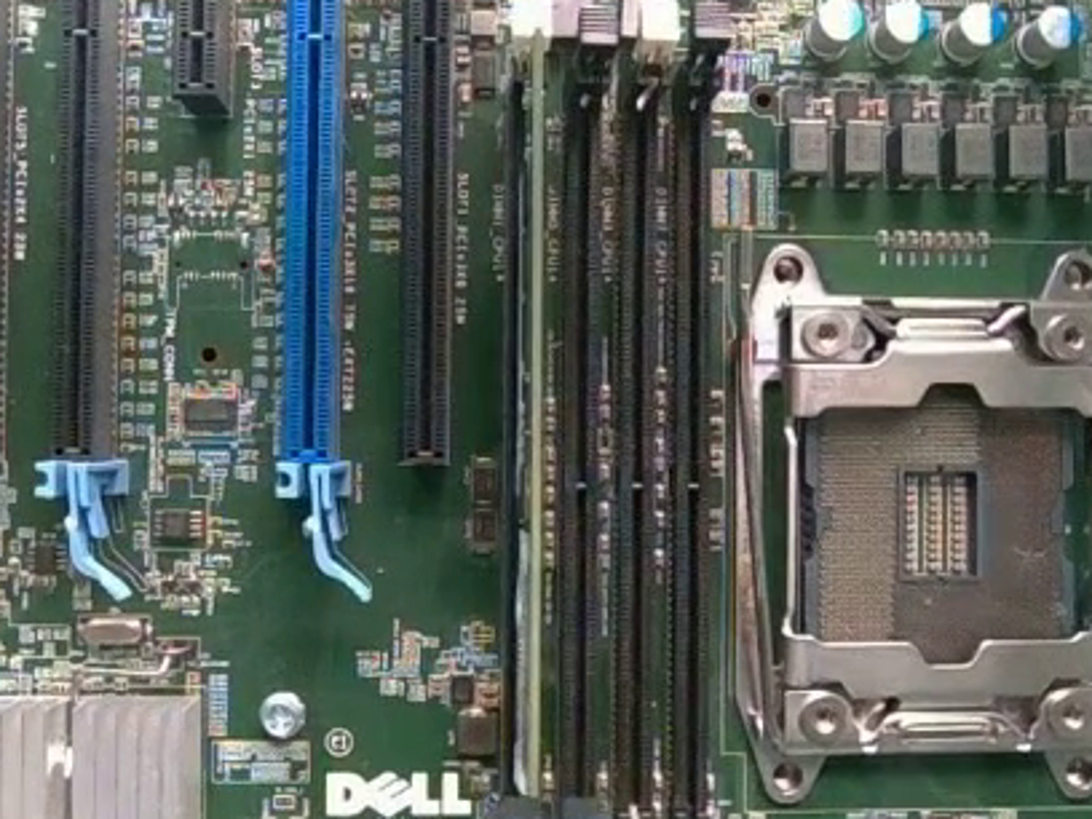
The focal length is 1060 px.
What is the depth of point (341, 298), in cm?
19.7
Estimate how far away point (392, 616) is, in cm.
19.6
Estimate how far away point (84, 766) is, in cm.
18.6
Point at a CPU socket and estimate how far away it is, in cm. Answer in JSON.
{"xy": [948, 587], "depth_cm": 19.8}
